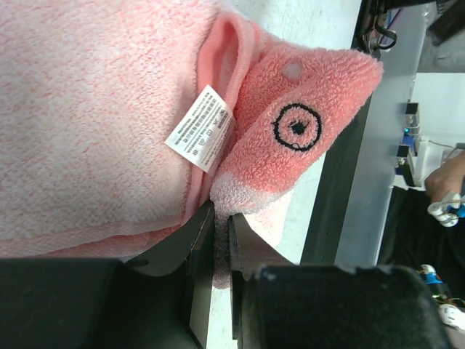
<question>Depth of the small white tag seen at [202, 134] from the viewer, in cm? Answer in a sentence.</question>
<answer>The small white tag seen at [202, 134] sits 12.6 centimetres from the camera.</answer>
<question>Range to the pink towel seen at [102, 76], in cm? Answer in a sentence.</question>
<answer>Measured from the camera, the pink towel seen at [102, 76] is 10.2 centimetres away.</answer>
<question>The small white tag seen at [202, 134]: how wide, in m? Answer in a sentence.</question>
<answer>A grasp on the small white tag seen at [202, 134] requires a jaw opening of about 0.023 metres.</answer>
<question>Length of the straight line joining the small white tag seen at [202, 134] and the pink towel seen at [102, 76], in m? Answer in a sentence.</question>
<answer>Measured point to point, the small white tag seen at [202, 134] and the pink towel seen at [102, 76] are 0.045 metres apart.</answer>
